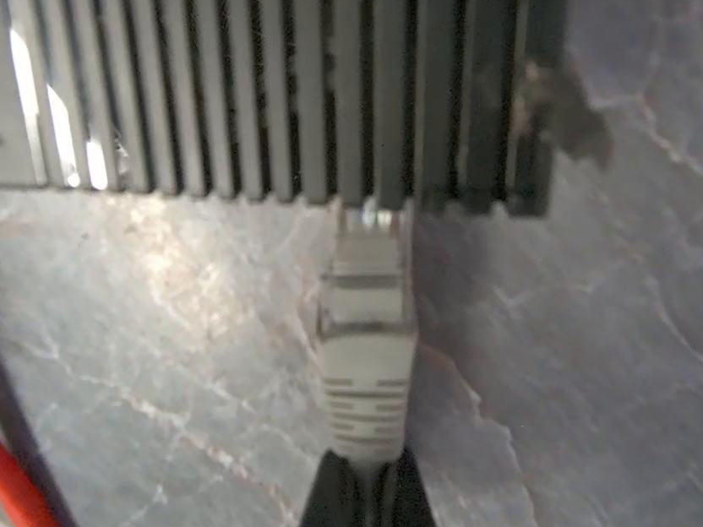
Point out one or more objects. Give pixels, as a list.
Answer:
- grey plug (366, 338)

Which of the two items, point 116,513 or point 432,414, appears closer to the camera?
point 432,414

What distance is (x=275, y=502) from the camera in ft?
0.379

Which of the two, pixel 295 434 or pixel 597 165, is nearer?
pixel 597 165

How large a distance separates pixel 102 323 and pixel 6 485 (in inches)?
1.48

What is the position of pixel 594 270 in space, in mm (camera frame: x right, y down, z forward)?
(36, 0, 85)

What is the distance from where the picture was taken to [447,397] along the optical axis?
99mm

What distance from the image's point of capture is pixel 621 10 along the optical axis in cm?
6.7

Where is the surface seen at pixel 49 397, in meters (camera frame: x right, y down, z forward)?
(-0.055, 0.022, 0.111)

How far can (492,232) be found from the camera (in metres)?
0.084

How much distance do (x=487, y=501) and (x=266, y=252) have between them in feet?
0.189

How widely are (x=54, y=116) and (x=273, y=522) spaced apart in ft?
0.287

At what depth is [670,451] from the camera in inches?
3.86

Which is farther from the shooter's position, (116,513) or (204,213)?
(116,513)

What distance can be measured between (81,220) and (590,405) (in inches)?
3.38

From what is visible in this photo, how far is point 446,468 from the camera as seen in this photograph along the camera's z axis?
10.6 cm

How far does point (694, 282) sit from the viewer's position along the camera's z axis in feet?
0.274

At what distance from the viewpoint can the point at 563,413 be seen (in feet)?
0.320
